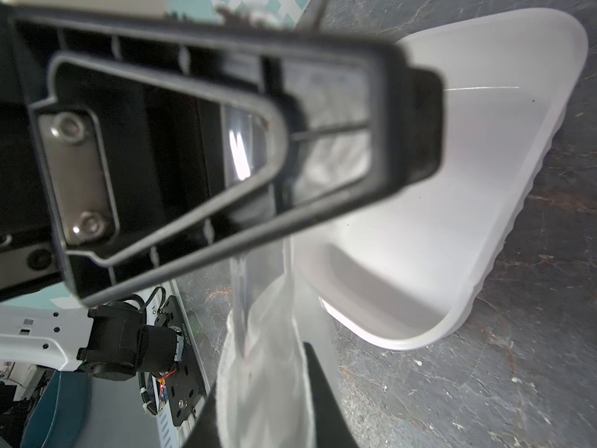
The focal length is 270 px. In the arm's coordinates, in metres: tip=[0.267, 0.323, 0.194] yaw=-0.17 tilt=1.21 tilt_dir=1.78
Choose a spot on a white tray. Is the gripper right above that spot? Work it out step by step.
White tray: pixel (397, 263)
Going straight down, the gripper lands at: (437, 394)
Gap right in the picture ≈ -0.002 m
Gap up in the picture ≈ 0.098 m
Picture right, in the arm's axes = (cos(yaw), sin(yaw)) = (cos(-0.17), sin(-0.17)) = (0.986, -0.169)
Picture up, in the arm's axes = (-sin(yaw), cos(yaw)) = (0.169, 0.986)
Move = gap right × picture right + gap up × picture up = -0.002 × (0.986, -0.169) + 0.098 × (0.169, 0.986) = (0.015, 0.097) m
Target = tip + move = (0.267, 0.323) + (0.015, 0.097) = (0.282, 0.420) m
Length of the move = √(0.015² + 0.097²) = 0.098 m
Lined up (within 0.02 m)? 0.098 ≥ 0.02, so no
